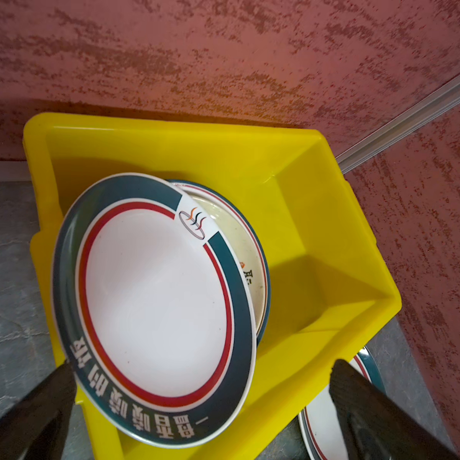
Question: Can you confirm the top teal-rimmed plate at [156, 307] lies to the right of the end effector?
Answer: no

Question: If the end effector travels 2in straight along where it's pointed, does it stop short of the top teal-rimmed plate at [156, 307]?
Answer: yes

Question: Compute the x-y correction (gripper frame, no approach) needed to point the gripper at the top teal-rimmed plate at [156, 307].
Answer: left by 1.3in, then down by 1.8in

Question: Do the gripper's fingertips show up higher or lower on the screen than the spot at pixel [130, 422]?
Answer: higher

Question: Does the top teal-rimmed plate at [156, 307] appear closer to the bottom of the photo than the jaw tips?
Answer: no

